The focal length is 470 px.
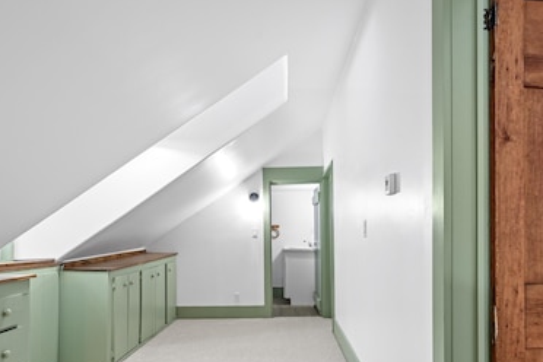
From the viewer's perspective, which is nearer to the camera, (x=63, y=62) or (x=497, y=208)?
(x=497, y=208)

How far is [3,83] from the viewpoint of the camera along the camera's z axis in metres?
1.65

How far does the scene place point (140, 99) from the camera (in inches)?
96.3

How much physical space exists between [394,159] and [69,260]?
9.40 feet

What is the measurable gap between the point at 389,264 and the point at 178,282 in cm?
431

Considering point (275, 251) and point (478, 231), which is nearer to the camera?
point (478, 231)

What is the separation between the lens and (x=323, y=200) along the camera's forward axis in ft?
20.0

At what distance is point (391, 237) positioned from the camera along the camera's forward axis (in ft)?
7.30

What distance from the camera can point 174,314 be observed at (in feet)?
19.1

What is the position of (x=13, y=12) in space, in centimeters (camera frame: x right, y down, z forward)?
(-76, -49, 144)

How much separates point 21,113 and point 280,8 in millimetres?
1398

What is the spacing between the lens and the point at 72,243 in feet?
11.9

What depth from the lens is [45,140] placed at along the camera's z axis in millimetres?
2151

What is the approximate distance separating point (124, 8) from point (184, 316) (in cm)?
488

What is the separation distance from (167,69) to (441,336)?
175cm

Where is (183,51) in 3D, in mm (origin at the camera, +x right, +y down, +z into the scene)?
(-424, -611, 2323)

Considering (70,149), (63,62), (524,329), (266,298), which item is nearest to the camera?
(524,329)

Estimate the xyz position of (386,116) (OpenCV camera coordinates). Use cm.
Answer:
(58, -32, 239)

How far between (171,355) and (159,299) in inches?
43.7

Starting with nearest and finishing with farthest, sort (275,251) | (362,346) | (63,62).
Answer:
(63,62), (362,346), (275,251)

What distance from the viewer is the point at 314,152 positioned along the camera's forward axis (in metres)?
6.18

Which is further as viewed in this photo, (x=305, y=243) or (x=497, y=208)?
(x=305, y=243)

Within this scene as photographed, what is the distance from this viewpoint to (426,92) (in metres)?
1.67
